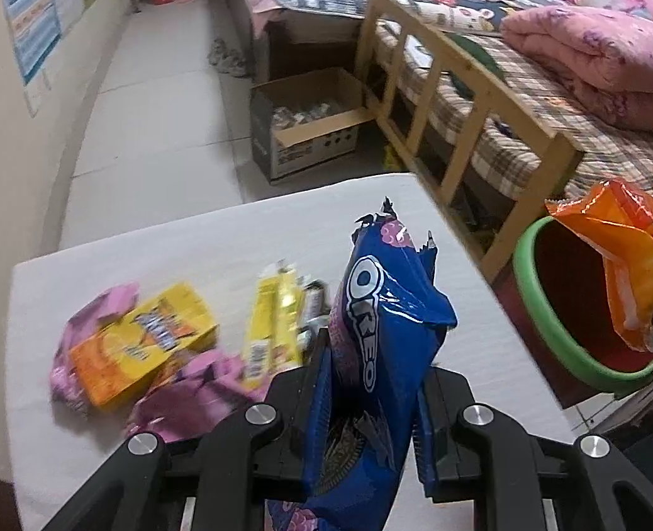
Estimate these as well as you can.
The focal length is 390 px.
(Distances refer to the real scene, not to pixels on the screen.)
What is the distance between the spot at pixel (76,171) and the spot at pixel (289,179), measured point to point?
The distance is about 77.8 cm.
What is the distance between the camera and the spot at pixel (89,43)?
Depth: 128.8 cm.
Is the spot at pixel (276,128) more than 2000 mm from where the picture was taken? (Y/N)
N.
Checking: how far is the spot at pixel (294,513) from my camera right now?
The spot at pixel (294,513) sits about 9.7 cm away.
